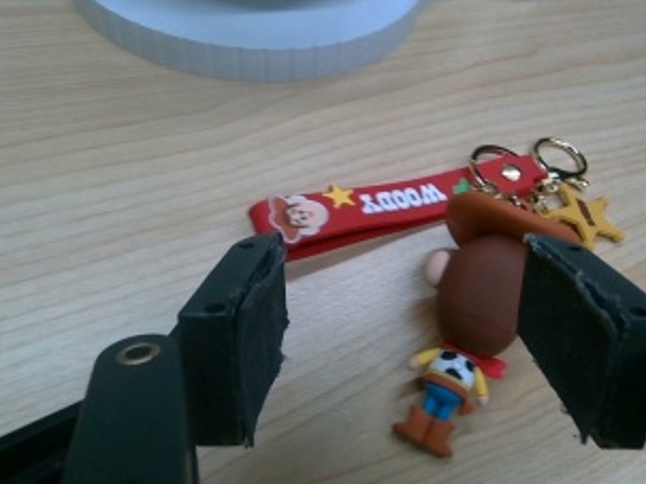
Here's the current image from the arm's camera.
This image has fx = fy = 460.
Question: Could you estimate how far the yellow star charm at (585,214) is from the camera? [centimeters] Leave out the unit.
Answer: 16

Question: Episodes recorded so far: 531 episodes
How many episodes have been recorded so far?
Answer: 531 episodes

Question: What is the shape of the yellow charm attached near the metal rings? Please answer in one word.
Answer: Star

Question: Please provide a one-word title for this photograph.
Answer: Keychain

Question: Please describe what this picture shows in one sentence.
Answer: A cowboy figurine keychain with a red strap lies on a light wooden surface between the dark jaws of a gripper, with a pale rounded object behind it.

